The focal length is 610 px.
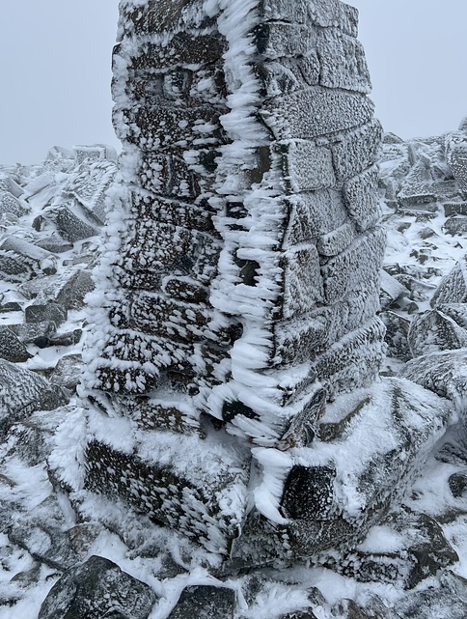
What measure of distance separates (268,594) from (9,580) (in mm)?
900

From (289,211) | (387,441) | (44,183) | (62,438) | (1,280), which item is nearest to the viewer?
(289,211)

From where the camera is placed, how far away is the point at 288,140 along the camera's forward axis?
186 cm

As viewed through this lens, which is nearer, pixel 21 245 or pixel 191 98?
pixel 191 98

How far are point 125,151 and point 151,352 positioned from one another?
0.75 metres

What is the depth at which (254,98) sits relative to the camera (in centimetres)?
182

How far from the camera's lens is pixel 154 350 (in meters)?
2.22

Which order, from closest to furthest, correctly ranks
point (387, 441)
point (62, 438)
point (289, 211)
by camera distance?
point (289, 211) → point (387, 441) → point (62, 438)

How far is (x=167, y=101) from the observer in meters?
2.07

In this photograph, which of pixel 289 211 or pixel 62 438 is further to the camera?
pixel 62 438

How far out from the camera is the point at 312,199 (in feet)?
6.52

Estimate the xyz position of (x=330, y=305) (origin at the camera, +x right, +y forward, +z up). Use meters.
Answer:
(0.35, 2.18, 0.02)

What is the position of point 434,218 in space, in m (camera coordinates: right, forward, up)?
(2.06, 6.22, 0.93)

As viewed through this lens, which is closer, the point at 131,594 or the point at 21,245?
the point at 131,594

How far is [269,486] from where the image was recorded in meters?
1.97

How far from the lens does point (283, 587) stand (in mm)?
2061

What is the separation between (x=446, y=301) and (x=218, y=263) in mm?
2621

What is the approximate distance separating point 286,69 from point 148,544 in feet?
5.53

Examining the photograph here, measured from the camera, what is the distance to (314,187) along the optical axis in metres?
1.98

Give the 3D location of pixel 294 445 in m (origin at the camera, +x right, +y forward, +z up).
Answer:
(0.21, 2.07, -0.46)

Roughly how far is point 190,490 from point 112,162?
24.0ft

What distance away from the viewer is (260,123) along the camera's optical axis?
184cm

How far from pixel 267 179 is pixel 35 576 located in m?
1.58
